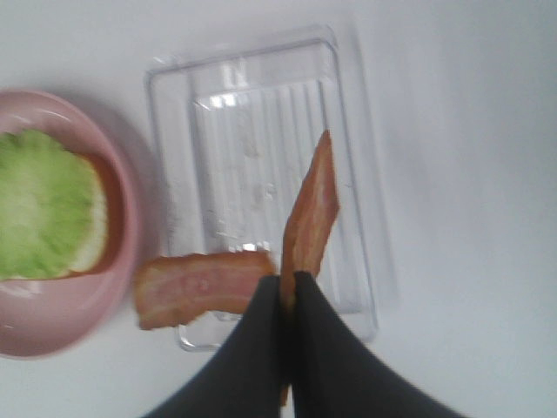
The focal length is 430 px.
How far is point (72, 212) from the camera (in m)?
0.324
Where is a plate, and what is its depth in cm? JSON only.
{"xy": [47, 315], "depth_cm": 35.5}
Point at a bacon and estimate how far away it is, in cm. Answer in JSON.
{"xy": [177, 289], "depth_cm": 28.6}
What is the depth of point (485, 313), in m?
0.297
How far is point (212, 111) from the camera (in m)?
0.334
